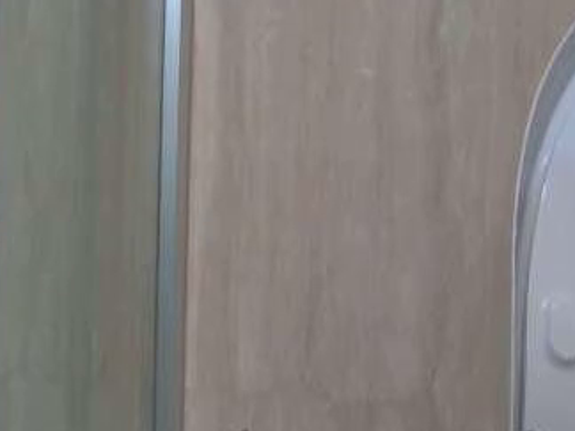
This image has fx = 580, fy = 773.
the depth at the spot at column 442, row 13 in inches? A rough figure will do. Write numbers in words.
Thirty-two inches
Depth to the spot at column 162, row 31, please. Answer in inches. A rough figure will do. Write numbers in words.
Thirty-three inches
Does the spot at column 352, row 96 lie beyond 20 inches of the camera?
Yes
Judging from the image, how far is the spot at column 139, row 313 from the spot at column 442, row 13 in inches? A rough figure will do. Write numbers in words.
Twenty-one inches
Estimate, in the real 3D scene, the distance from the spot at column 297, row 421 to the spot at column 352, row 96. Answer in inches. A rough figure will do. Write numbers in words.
Fourteen inches
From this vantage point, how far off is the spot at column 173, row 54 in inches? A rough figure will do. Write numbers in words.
Thirty-three inches
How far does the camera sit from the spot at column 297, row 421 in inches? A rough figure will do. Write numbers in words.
Thirty-two inches
